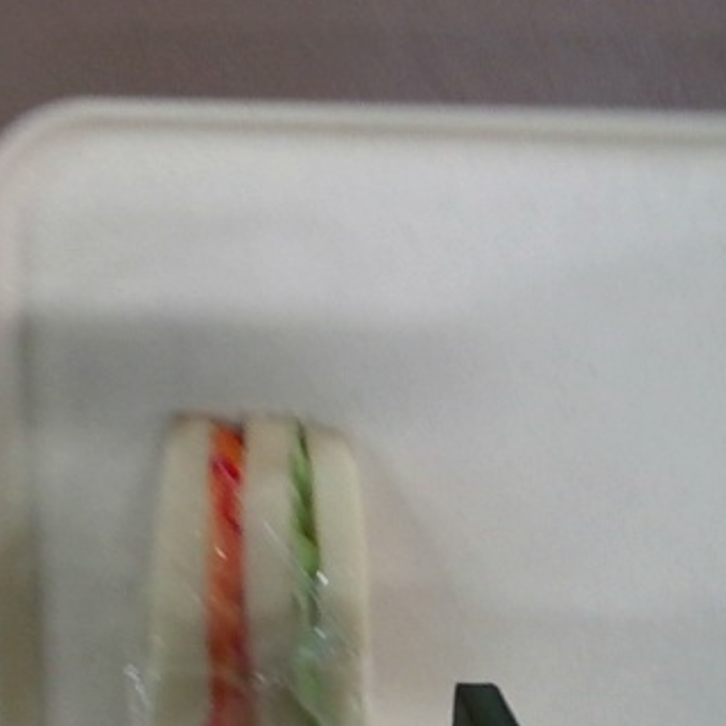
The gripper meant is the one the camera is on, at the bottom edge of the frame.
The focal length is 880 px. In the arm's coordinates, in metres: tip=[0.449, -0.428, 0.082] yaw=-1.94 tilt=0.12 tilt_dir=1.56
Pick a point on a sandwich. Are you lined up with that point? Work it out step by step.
Sandwich: pixel (252, 675)
Spot straight below the gripper: (224, 634)
Offset right in the image ≈ 0.006 m
Offset up in the image ≈ -0.008 m
Image right, in the arm's axes = (cos(yaw), sin(yaw)) = (cos(-1.94), sin(-1.94)) = (-0.361, -0.933)
Image up, in the arm's axes = (-sin(yaw), cos(yaw)) = (0.933, -0.361)
Move = offset right * image right + offset up * image up = 0.006 * (-0.361, -0.933) + (-0.008) * (0.933, -0.361) = (-0.010, -0.003) m
Target = tip + move = (0.449, -0.428) + (-0.010, -0.003) = (0.439, -0.431) m
Length of the move = sqrt((-0.010)^2 + (-0.003)^2) = 0.010 m
Lined up (within 0.02 m)? 0.010 < 0.02, so yes
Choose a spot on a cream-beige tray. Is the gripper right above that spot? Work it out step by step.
Cream-beige tray: pixel (625, 426)
Spot straight below the gripper: (224, 634)
Offset right in the image ≈ 0.095 m
Offset up in the image ≈ 0.036 m
Image right, in the arm's axes = (cos(yaw), sin(yaw)) = (cos(-1.94), sin(-1.94)) = (-0.361, -0.933)
Image up, in the arm's axes = (-sin(yaw), cos(yaw)) = (0.933, -0.361)
Move = offset right * image right + offset up * image up = 0.095 * (-0.361, -0.933) + 0.036 * (0.933, -0.361) = (-0.001, -0.102) m
Target = tip + move = (0.449, -0.428) + (-0.001, -0.102) = (0.448, -0.530) m
Length of the move = sqrt((-0.001)^2 + (-0.102)^2) = 0.102 m
Lined up (within 0.02 m)? 0.102 >= 0.02, so no
